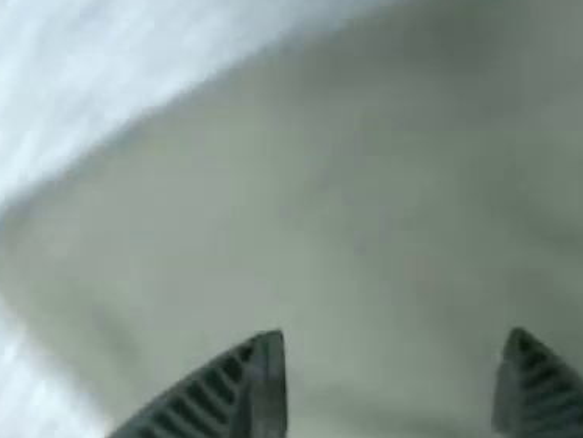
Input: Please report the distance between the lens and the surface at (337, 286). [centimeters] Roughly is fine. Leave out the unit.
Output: 21
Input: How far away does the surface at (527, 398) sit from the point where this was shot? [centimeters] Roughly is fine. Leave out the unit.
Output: 10
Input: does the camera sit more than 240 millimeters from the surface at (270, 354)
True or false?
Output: False
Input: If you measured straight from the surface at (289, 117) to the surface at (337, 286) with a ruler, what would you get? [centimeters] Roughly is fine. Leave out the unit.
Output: 5
